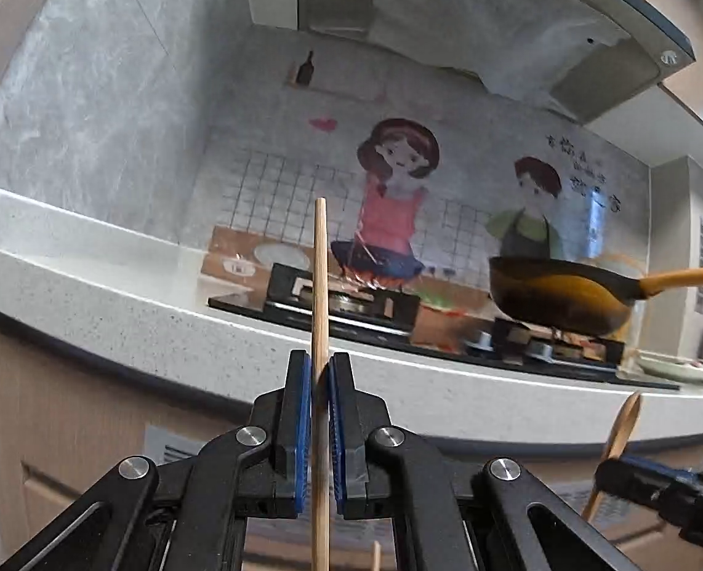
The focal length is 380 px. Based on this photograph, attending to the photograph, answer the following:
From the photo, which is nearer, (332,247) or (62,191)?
(62,191)

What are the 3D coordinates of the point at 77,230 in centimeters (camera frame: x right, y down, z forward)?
(-32.6, -6.2, 36.3)

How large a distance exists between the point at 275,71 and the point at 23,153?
0.716m

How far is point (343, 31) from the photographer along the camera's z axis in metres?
0.789

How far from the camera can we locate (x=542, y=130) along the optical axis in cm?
90.4

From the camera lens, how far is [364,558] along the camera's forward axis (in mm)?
280

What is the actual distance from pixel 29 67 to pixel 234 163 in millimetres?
610

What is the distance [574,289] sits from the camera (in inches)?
19.77

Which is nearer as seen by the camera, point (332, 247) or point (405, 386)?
point (405, 386)

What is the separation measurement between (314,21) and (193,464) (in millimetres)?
986

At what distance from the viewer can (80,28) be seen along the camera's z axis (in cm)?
24.7

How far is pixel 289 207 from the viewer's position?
82.3 centimetres

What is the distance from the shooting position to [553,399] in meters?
0.277

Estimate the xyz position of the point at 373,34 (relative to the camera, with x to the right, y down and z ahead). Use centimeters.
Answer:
(6.7, -61.0, 77.8)

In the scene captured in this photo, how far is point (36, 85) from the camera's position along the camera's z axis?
0.223 metres

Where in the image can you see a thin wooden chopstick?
[320, 275]

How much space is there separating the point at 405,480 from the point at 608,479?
0.471 ft

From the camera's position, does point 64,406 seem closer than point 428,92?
Yes
